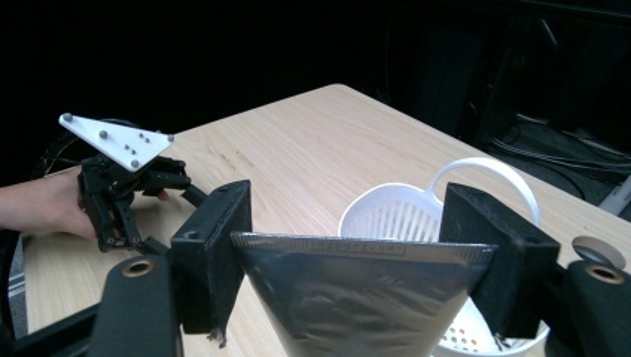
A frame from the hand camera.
Question: Let me know the depth of the basket located at column 386, row 216.
(1) 68.8 cm
(2) 31.6 cm
(3) 150.0 cm
(4) 14.5 cm
Answer: 2

Question: how far is the basket located at column 386, row 216 from the pouch located at column 357, row 296 in real life
(1) 7.7 cm
(2) 24.9 cm
(3) 16.9 cm
(4) 11.4 cm
Answer: 2

Question: What distance separates the point at column 457, row 170 from the camera?
(1) 48.2 cm
(2) 98.2 cm
(3) 199.9 cm
Answer: 1

Question: depth from camera for the point at column 276, row 195
(1) 43.8 cm
(2) 73.6 cm
Answer: 1

Question: What's the distance to the point at column 63, row 192 from the camera position?
(1) 32.7 cm
(2) 16.3 cm
(3) 65.7 cm
Answer: 1

Question: distance from camera to the pouch located at column 357, row 296?
(1) 14.3 cm
(2) 3.8 cm
(3) 7.4 cm
(4) 27.6 cm
Answer: 3

Question: Camera distance of the point at column 93, row 226?
(1) 7.0 cm
(2) 3.3 cm
(3) 14.9 cm
(4) 31.9 cm
Answer: 4

Question: distance from the point at column 457, row 170 to the point at column 204, row 222?
(1) 47.4 cm
(2) 14.2 cm
(3) 86.7 cm
(4) 25.9 cm
Answer: 1

